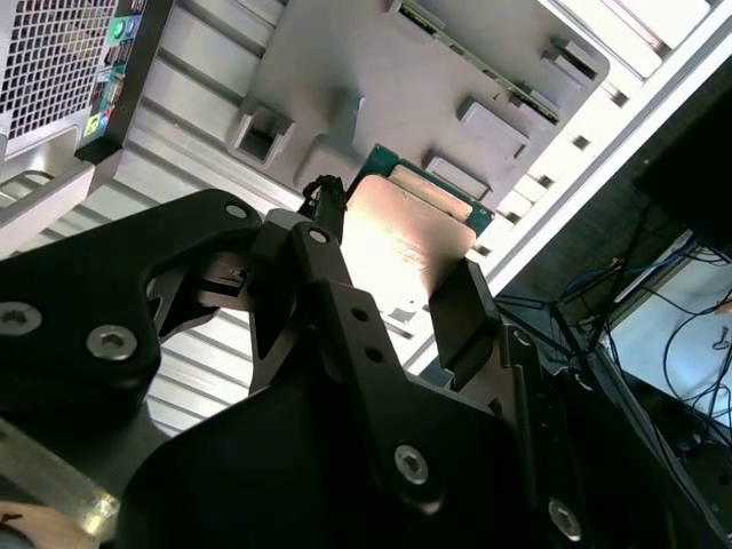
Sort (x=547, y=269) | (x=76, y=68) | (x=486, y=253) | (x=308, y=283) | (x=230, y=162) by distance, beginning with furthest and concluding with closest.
(x=547, y=269) → (x=486, y=253) → (x=230, y=162) → (x=76, y=68) → (x=308, y=283)

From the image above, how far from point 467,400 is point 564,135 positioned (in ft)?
1.060

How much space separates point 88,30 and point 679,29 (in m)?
0.381

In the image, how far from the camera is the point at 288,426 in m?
0.070

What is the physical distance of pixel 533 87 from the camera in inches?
12.97

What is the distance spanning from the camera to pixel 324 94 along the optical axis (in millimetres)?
336

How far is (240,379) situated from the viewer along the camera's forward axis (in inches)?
19.88

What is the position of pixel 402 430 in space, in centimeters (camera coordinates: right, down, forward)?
(0.6, 2.4, 6.9)

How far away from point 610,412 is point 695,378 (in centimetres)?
174.8

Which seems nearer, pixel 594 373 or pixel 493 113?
pixel 493 113

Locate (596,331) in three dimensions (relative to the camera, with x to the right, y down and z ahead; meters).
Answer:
(0.587, 0.152, 1.139)

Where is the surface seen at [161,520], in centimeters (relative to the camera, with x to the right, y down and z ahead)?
(-2.3, 2.9, 5.2)

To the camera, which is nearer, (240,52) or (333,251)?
(333,251)

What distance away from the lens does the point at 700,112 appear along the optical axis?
114.7cm

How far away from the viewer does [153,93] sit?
342 millimetres

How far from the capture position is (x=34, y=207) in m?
0.258

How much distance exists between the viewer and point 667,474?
0.094 metres

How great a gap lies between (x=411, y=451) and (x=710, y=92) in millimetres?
1431

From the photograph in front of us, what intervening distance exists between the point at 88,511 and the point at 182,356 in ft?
1.511

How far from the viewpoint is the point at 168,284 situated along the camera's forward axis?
0.299 ft

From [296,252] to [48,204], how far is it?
9.76 inches

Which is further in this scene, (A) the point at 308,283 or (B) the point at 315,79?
(B) the point at 315,79

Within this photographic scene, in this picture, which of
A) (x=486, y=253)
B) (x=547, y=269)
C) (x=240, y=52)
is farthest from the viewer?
(x=547, y=269)
